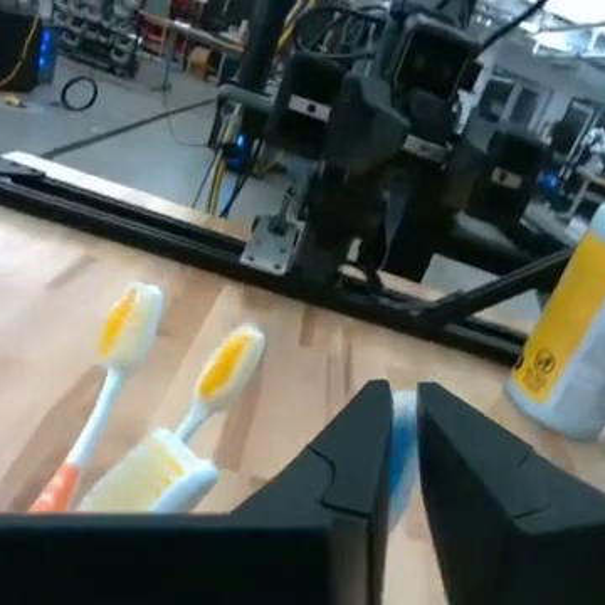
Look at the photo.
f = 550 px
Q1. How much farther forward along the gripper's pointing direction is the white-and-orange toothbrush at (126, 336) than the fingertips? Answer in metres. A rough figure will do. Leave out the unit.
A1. 0.07

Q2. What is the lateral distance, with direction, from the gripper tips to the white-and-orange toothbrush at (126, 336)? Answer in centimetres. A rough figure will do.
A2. left: 9

